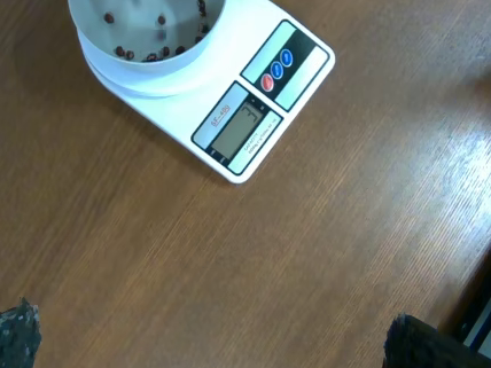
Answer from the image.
(1) Tool tip moves 0.2 m along its heading. Still short of the blue button near column 288, row 57 afterwards? (yes/no)
Solution: yes
(2) How far in front of the end effector tip, along its axis, is the display? Answer in m.
Solution: 0.248
(3) Looking through the wrist camera, do I go up or down to face the blue button near column 288, row 57 head-on?
Solution: up
